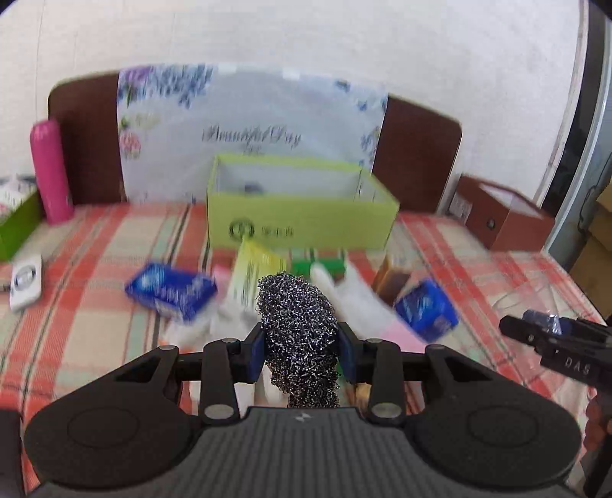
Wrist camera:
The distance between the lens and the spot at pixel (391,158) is 52.9 cm.
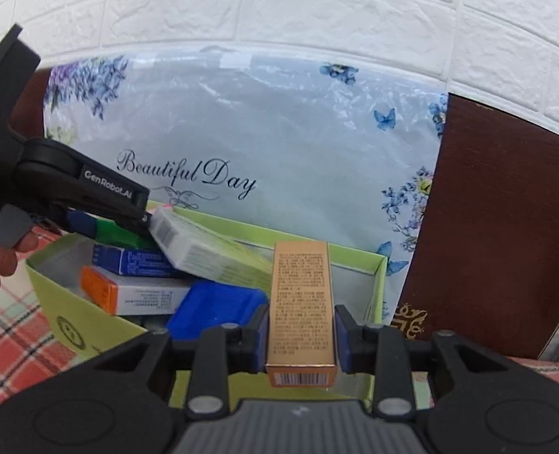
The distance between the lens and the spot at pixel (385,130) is 24.3 cm.
